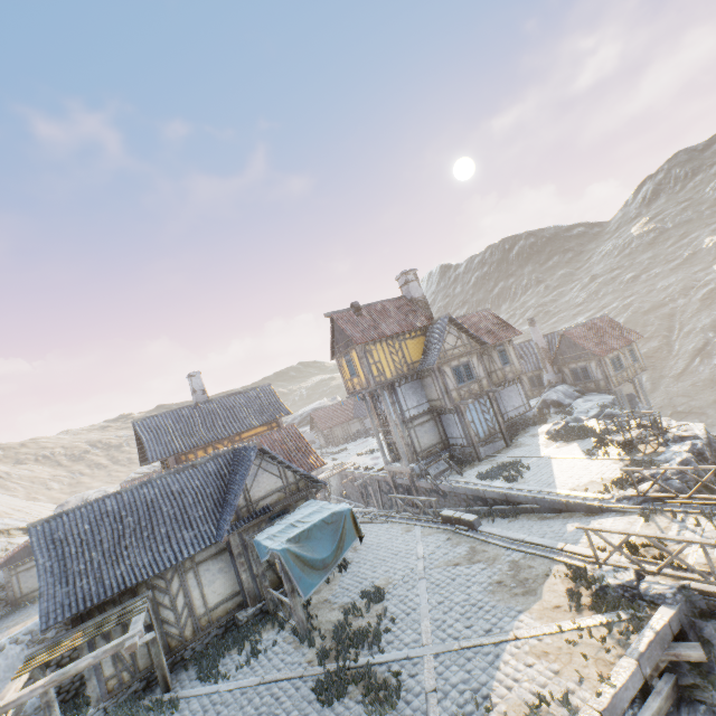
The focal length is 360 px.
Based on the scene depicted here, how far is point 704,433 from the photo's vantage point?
16.1m

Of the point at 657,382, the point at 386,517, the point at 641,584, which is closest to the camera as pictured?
the point at 641,584

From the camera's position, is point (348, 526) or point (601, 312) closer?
point (348, 526)

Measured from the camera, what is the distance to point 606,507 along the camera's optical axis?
1334 centimetres

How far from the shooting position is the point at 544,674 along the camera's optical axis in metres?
7.85

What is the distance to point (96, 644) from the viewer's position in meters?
11.7

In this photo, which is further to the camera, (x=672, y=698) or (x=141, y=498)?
(x=141, y=498)

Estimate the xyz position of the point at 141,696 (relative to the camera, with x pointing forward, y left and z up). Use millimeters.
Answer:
(11523, 6968, -10893)

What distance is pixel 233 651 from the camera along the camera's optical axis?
1244 cm

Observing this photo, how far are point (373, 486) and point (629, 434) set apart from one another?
1819 centimetres

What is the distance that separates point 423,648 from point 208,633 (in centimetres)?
860

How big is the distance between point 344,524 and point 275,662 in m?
4.44

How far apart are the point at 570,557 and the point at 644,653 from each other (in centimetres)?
381

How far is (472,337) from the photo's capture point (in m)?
25.5

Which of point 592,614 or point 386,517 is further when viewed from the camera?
point 386,517

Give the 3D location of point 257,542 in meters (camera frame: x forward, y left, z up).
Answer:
(13.20, 3.69, -6.79)

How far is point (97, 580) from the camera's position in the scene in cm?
1205

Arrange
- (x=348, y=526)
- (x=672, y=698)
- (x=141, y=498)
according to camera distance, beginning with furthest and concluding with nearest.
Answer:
(x=141, y=498) > (x=348, y=526) > (x=672, y=698)

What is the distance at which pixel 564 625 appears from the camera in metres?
8.84

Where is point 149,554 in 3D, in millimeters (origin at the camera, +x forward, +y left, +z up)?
(13078, 7622, -7173)

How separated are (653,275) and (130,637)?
9426 cm

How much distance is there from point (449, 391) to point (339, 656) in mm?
16518

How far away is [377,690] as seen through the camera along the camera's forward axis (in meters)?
8.59
